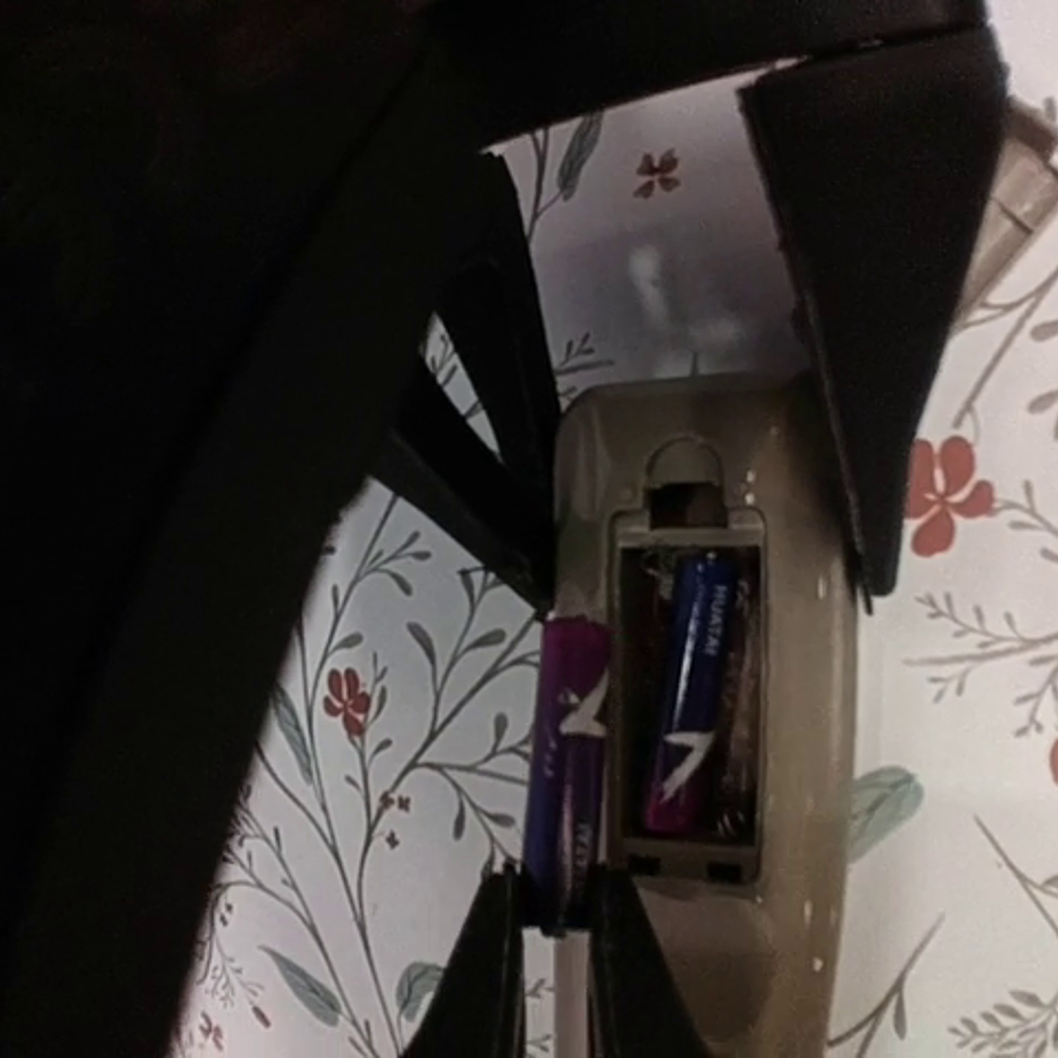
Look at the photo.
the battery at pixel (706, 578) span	43 millimeters
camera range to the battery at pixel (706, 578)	108 millimeters
